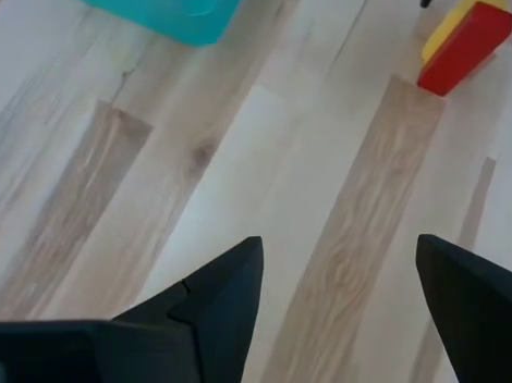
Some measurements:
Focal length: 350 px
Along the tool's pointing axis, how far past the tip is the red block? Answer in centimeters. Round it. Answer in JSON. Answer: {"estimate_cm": 13}
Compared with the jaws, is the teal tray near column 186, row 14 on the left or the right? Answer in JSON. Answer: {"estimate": "left"}
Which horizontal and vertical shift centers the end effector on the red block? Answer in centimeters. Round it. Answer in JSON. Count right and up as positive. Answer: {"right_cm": 9, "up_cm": 7}
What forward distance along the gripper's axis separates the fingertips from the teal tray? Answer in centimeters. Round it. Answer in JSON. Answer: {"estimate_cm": 13}
